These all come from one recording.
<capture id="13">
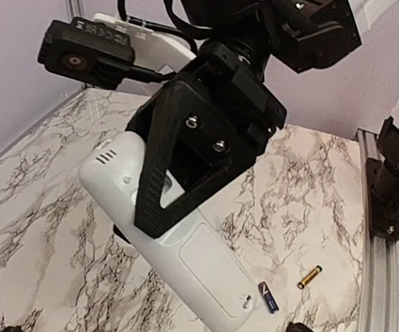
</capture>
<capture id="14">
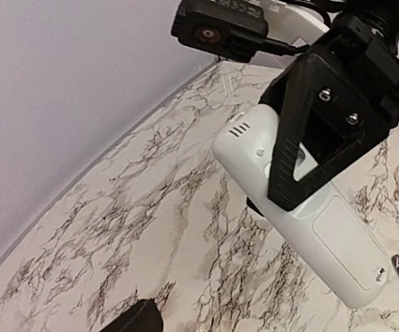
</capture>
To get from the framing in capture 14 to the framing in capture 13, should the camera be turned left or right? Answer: Right
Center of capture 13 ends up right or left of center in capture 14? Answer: Right
